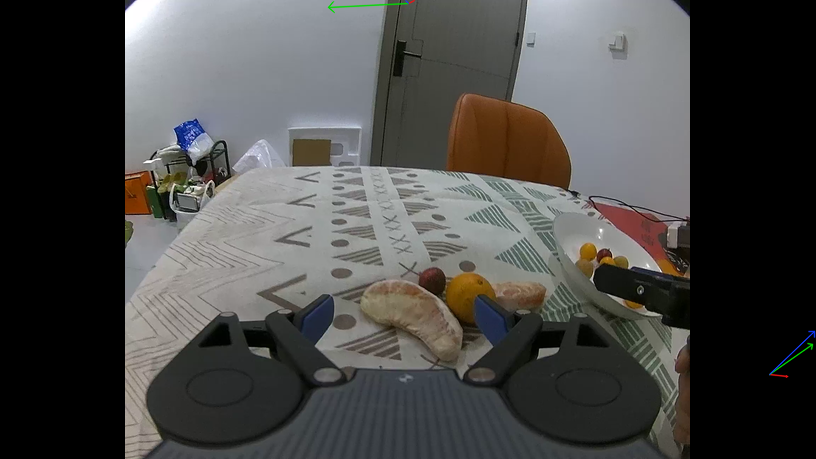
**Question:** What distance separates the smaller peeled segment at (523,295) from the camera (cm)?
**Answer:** about 21.6 centimetres

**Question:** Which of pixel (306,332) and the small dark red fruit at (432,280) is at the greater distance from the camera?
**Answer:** the small dark red fruit at (432,280)

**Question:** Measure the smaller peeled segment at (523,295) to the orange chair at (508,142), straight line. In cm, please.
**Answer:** about 67.6 centimetres

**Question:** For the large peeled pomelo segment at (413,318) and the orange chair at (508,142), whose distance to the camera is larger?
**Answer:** the orange chair

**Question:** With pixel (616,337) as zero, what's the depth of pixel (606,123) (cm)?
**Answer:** about 60.5 centimetres

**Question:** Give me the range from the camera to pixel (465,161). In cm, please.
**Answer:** about 65.3 centimetres

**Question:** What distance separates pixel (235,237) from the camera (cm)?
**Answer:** about 25.7 centimetres

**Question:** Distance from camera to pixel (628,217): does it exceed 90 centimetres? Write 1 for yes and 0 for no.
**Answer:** 0

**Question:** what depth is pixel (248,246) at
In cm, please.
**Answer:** about 24.6 centimetres

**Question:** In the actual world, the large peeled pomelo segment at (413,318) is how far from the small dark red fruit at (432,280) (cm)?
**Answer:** about 4.1 centimetres

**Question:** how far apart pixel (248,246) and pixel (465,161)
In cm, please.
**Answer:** about 56.0 centimetres

